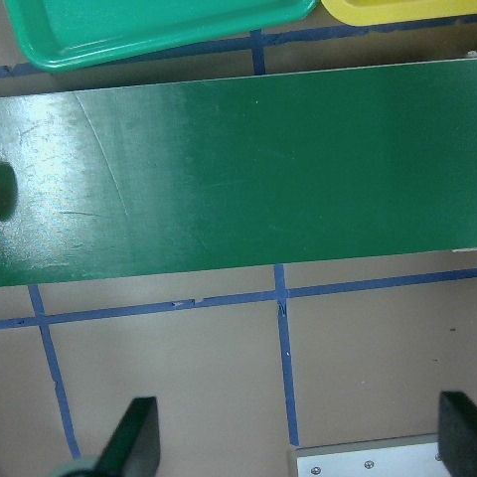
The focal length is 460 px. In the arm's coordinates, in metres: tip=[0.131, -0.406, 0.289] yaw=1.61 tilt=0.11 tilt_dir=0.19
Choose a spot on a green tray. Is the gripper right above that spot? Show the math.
Green tray: at (64, 35)
Spot straight below the gripper: (271, 250)
Offset right in the image ≈ -0.173 m
Offset up in the image ≈ 0.180 m
Image right, in the arm's axes = (cos(yaw), sin(yaw)) = (cos(1.61), sin(1.61)) = (-0.039, 0.999)
Image up, in the arm's axes = (-sin(yaw), cos(yaw)) = (-0.999, -0.039)
Move = offset right × image right + offset up × image up = -0.173 × (-0.039, 0.999) + 0.180 × (-0.999, -0.039) = (-0.173, -0.180) m
New position = tip + move = (0.131, -0.406) + (-0.173, -0.180) = (-0.042, -0.586) m
Distance to move = √((-0.173)² + (-0.180)²) = 0.250 m
Lined up (within 0.02 m)? 0.250 ≥ 0.02, so no
